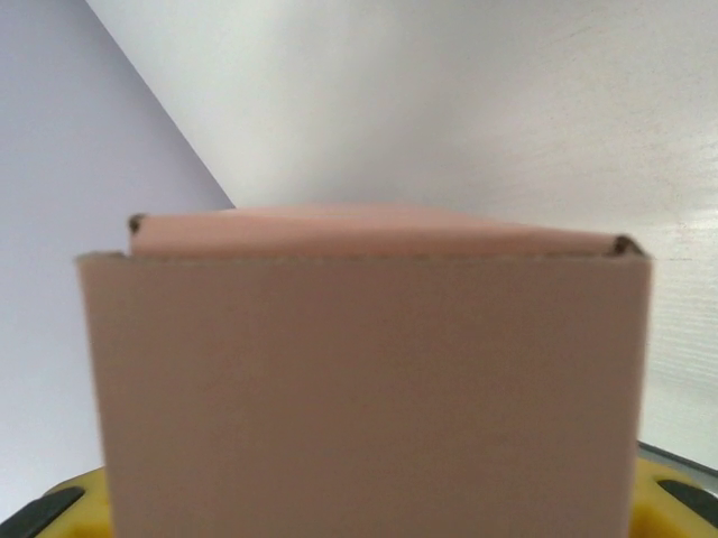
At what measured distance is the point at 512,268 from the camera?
0.048 m

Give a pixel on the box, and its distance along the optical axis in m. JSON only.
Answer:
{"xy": [365, 392], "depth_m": 0.051}

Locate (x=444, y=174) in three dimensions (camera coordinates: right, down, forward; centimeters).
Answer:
(4.6, -5.2, 24.1)

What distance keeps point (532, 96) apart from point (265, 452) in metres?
0.169

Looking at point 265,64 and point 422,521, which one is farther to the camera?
point 265,64

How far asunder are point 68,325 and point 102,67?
365 millimetres

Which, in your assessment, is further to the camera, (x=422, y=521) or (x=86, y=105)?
(x=86, y=105)

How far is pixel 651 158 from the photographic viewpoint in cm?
15.2

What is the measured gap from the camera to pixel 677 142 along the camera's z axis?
0.142 m

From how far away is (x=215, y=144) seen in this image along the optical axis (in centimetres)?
52.5

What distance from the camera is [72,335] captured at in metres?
0.603

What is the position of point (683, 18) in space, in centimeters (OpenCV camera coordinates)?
(9.0, -7.0, 12.1)

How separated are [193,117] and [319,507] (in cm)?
55.4

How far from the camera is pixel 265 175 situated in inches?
18.19

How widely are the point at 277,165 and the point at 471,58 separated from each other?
269 millimetres

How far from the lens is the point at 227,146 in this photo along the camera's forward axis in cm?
50.1

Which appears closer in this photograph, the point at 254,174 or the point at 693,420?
the point at 693,420

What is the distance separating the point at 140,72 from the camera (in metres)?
0.579
